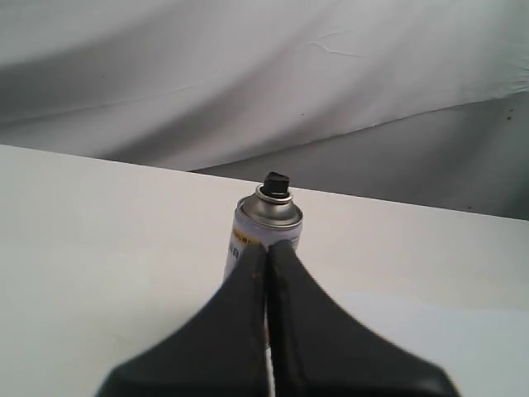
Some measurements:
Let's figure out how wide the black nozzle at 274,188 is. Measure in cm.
About 2.0 cm.
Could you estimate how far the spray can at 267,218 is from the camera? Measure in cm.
About 33.0 cm.
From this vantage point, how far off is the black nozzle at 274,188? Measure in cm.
About 33.6 cm.
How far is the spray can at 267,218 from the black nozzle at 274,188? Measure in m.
About 0.026 m.
